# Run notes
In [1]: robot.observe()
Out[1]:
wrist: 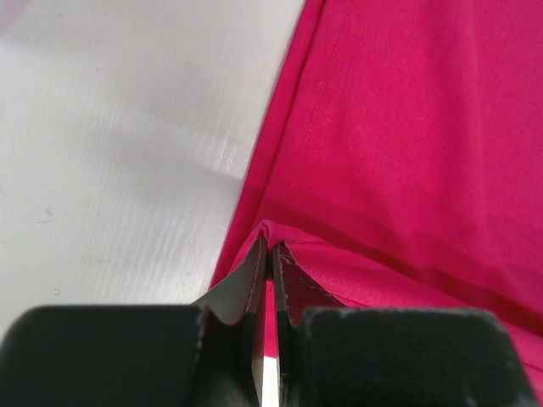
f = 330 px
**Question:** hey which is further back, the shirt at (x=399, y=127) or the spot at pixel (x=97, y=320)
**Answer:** shirt at (x=399, y=127)

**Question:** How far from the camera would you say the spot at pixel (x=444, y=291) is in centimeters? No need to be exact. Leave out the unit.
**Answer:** 21

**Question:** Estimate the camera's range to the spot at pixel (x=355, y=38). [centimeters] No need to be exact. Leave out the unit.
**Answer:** 17

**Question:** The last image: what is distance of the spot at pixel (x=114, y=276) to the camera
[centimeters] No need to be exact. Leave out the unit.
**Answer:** 18

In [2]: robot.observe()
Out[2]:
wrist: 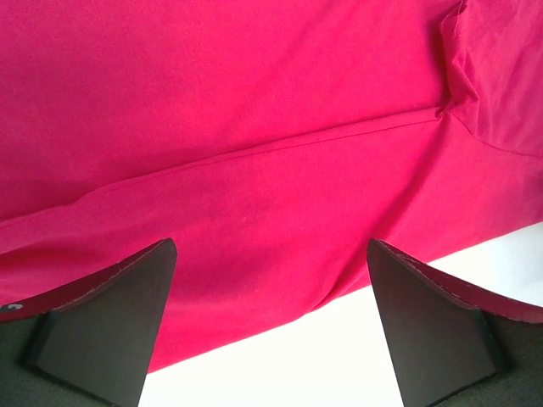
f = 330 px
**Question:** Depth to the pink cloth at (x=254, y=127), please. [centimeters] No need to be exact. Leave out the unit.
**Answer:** 21

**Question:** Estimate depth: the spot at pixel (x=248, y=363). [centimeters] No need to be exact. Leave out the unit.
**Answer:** 24

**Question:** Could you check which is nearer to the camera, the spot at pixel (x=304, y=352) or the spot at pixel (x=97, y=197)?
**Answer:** spot at pixel (x=97, y=197)

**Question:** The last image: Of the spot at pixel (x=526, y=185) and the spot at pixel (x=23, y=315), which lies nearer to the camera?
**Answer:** spot at pixel (x=23, y=315)

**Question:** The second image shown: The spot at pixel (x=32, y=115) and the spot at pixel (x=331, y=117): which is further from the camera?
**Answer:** spot at pixel (x=331, y=117)

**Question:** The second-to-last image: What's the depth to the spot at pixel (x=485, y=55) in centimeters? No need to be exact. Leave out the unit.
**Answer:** 18

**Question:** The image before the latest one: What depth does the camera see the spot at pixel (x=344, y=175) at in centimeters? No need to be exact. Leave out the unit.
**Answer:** 19

